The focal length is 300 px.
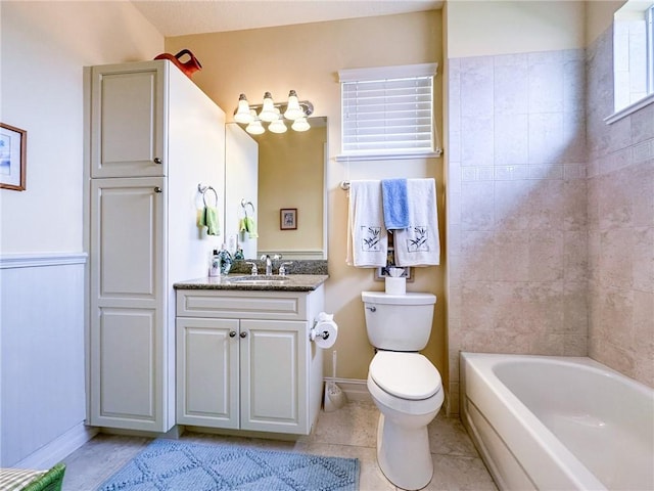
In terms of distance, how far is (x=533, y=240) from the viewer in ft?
5.87

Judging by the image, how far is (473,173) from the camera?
184 cm

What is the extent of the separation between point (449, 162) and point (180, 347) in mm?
1876

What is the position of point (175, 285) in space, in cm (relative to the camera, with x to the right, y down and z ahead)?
(-81, 21, 161)

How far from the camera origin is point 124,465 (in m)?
1.43

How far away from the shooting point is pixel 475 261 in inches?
72.5

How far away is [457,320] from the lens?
1855 millimetres

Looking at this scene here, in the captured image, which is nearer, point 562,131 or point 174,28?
point 562,131

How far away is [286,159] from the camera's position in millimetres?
2146

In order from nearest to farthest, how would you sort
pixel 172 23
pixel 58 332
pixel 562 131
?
pixel 58 332, pixel 562 131, pixel 172 23

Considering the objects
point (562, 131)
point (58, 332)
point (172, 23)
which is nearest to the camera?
point (58, 332)

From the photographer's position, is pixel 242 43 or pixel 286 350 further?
pixel 242 43

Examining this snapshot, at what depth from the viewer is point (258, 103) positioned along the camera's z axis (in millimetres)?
2203

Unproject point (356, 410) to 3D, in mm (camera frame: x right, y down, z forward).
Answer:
(187, 1060, 1946)

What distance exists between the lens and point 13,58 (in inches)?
50.8

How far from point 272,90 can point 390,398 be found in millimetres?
2088

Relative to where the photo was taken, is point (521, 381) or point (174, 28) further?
point (174, 28)

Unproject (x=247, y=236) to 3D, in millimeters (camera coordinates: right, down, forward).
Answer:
(-577, -63, 2205)

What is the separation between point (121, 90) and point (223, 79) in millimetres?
832

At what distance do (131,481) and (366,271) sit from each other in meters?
1.61

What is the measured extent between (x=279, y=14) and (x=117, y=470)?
276 cm

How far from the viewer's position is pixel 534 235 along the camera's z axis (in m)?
1.79

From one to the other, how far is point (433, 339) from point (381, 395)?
84cm
